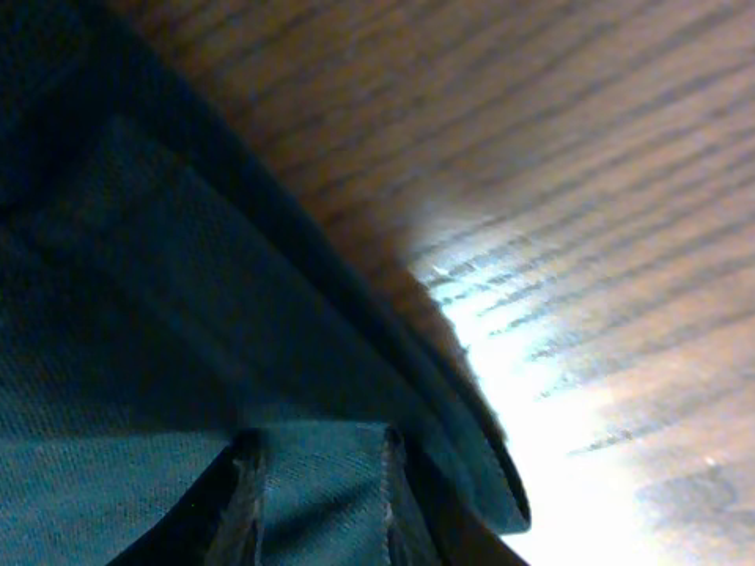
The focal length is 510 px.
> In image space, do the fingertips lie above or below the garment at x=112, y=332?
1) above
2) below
2
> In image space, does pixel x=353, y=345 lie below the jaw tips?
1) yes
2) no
2
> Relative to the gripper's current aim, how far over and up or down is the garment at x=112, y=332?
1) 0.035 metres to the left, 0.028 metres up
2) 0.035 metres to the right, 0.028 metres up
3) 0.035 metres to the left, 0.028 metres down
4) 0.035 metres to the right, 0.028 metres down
1
